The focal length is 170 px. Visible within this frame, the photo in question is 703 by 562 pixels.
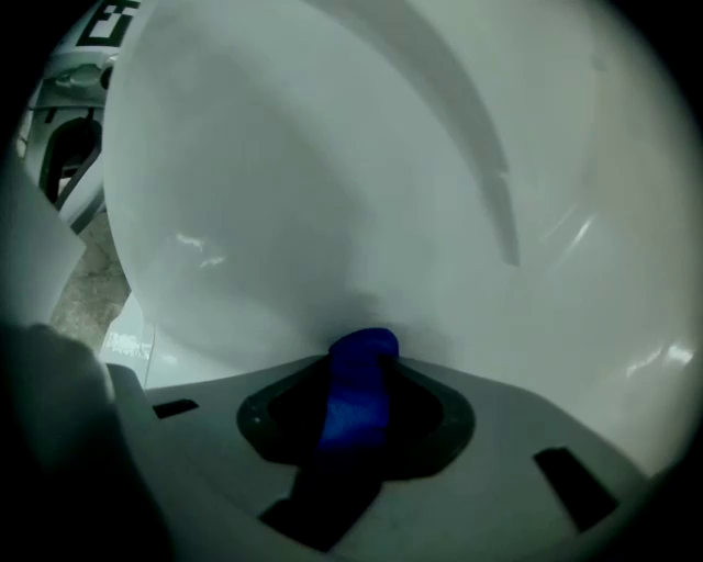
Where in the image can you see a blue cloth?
[357,396]

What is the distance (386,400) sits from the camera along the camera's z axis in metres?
0.089

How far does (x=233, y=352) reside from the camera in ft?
0.259

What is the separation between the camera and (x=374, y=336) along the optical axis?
0.101 metres

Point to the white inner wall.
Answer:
(331, 166)

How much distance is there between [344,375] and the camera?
94 mm

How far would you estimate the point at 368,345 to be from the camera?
0.099 metres

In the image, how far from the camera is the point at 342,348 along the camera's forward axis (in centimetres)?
9.9

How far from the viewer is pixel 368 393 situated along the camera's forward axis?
0.090 meters
